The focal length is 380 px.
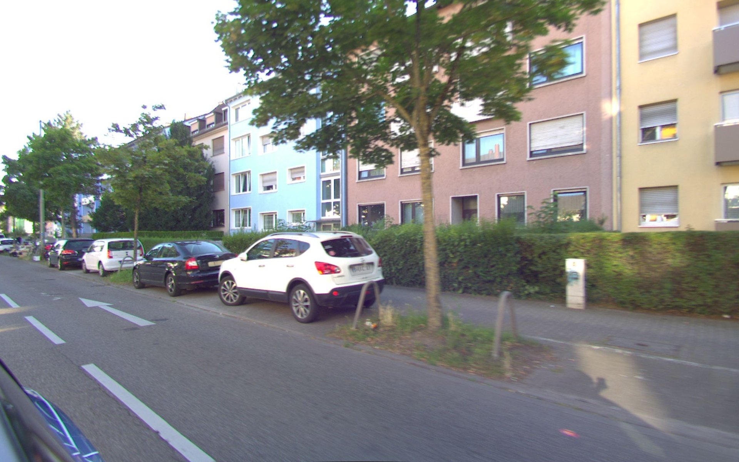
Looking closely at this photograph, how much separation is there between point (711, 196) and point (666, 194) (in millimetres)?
1130

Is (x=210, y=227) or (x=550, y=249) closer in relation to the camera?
(x=550, y=249)

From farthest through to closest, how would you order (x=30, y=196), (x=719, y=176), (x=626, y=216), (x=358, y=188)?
(x=30, y=196), (x=358, y=188), (x=626, y=216), (x=719, y=176)

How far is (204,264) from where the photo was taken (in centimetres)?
982

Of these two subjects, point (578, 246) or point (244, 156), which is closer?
point (578, 246)

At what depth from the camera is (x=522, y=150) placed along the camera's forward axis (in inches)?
620

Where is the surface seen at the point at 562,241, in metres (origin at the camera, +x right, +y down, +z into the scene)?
(4.21, 0.25, 8.11)

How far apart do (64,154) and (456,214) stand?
2281 centimetres

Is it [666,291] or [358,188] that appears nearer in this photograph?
[666,291]

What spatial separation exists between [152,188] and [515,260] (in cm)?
1332

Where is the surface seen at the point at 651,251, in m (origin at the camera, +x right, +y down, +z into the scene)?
(5.20, 0.39, 6.94)

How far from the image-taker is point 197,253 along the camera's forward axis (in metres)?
9.87

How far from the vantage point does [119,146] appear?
1373 cm

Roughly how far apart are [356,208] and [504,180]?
335 inches

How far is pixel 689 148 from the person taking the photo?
480 inches

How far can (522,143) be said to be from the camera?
51.8 feet

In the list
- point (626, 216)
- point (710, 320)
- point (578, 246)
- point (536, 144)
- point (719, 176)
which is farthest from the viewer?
point (536, 144)

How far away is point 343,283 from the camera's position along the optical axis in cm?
662

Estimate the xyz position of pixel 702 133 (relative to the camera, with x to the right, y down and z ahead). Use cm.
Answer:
(1059, -293, 1201)

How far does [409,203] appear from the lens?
19579mm

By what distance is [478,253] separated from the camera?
889cm

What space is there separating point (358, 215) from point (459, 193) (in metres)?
6.41

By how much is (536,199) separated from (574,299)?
810 centimetres
